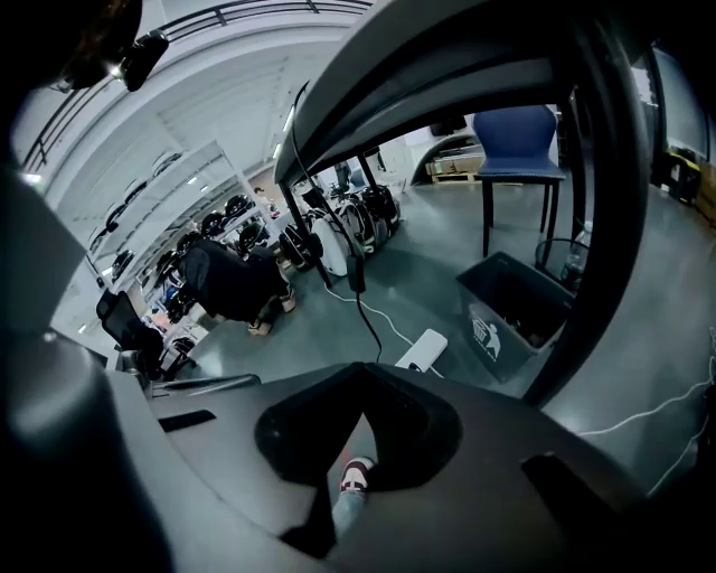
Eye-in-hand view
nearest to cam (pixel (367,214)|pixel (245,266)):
pixel (245,266)
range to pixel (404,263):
101cm
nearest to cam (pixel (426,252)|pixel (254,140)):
pixel (426,252)
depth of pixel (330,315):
94cm
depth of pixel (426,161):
195cm
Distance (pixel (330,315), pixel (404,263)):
54cm
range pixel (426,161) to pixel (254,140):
420cm
